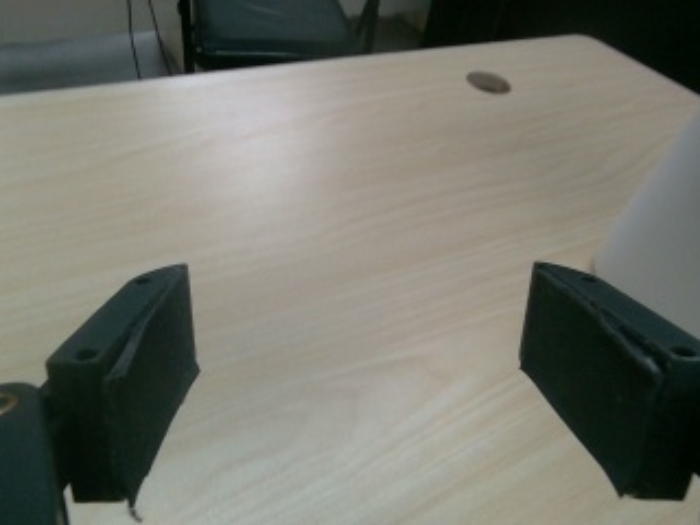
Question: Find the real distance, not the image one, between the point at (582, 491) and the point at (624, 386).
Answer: 0.202 metres

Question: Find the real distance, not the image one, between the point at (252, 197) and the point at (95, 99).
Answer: 0.182 metres

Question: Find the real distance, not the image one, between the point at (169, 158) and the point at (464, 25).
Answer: 1.516 metres

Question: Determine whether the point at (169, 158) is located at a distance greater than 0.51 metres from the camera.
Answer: no

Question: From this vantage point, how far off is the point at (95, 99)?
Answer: 0.389 metres

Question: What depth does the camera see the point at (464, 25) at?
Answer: 1.593 metres

